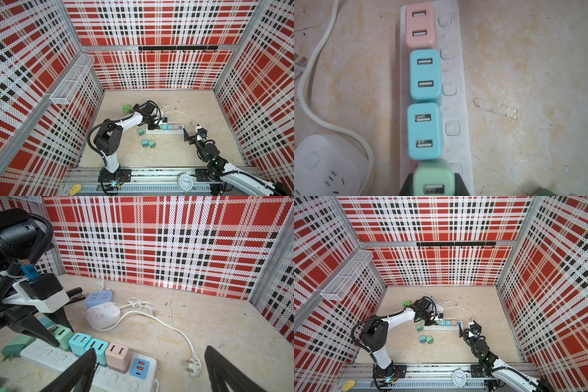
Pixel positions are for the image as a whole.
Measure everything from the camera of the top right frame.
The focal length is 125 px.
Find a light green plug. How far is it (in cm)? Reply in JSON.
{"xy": [433, 190], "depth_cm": 7.5}
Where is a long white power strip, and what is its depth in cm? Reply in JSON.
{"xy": [457, 107], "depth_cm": 14.0}
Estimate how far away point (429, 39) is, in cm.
10.4
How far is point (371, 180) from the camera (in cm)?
16.2
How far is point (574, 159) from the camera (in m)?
0.145
